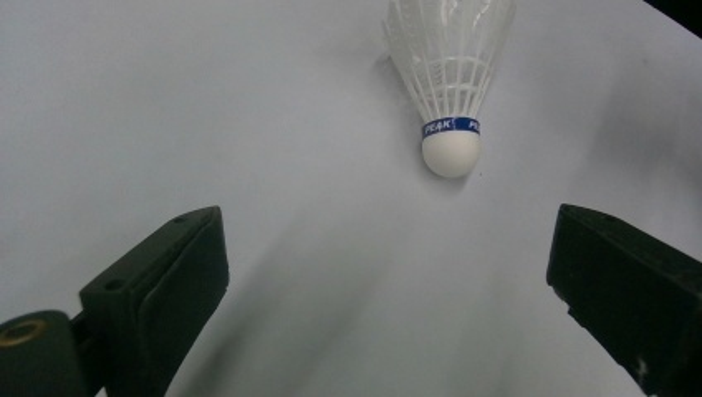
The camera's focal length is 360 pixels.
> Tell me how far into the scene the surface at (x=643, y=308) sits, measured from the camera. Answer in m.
0.063 m.
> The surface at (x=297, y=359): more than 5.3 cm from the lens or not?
Yes.
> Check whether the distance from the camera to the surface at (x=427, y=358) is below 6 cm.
No.
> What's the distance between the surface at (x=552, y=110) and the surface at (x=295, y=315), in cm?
19.1 cm.
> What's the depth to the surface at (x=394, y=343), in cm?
13.1 cm.
